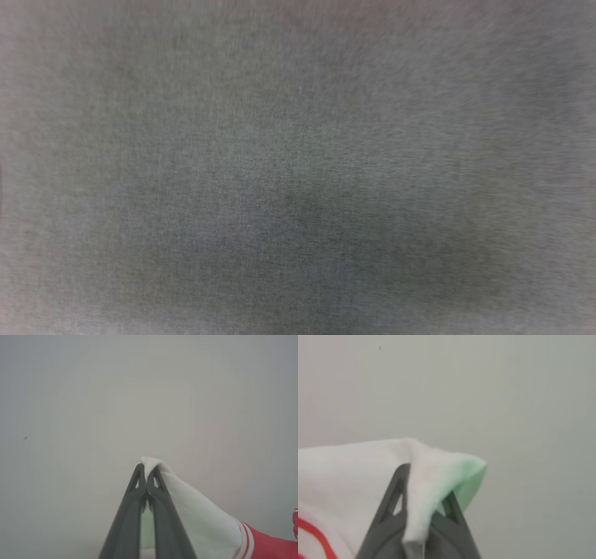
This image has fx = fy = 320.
The camera sees point (587, 361) at a depth of 28.7 cm.
From point (479, 341) to point (547, 370) it is 6.3 cm.
Seen from the camera, point (327, 395) lies at a depth of 27.3 cm.
The distance from the camera to point (300, 339) is 26.7 cm.
Relative to the camera, point (479, 341) sits at a depth of 27.6 cm.
The depth at point (321, 390) is 27.3 cm.
